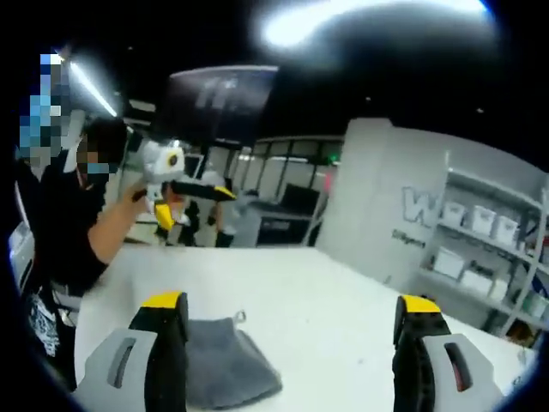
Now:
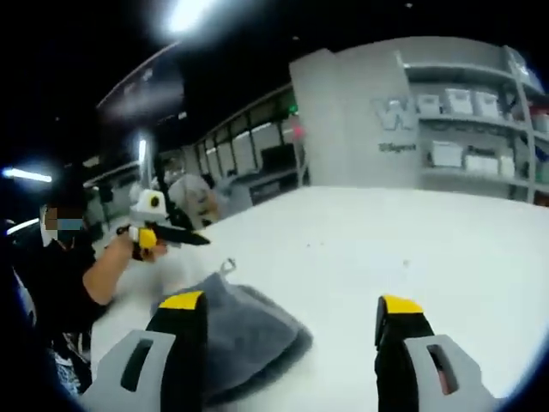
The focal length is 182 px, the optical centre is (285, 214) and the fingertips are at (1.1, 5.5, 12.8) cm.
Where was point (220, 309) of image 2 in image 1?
[225, 346]
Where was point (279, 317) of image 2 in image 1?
[264, 365]
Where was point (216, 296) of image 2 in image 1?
[225, 335]
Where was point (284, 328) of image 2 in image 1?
[265, 375]
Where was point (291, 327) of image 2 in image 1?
[270, 376]
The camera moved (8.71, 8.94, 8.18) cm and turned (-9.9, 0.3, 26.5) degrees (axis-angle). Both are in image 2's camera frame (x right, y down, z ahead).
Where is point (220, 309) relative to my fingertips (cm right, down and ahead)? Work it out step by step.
Match in image 1: (225, 346)
Lens distortion: too large to triangulate
Depth ~ 20.0 cm
Right of the camera ~ -8.4 cm
Down from the camera ~ 12.2 cm
From the fingertips = (right, down, depth) - fingertips = (-8.4, 12.2, 20.0) - (1.1, 5.5, 12.8) = (-9.5, 6.7, 7.2) cm
Between the fingers? no
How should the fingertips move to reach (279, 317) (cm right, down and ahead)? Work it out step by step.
Match in image 1: (264, 365)
Lens distortion: too large to triangulate
Depth ~ 16.5 cm
Right of the camera ~ -0.6 cm
Down from the camera ~ 10.5 cm
From the fingertips = (right, down, depth) - fingertips = (-0.6, 10.5, 16.5) - (1.1, 5.5, 12.8) = (-1.7, 5.0, 3.7) cm
Between the fingers? no
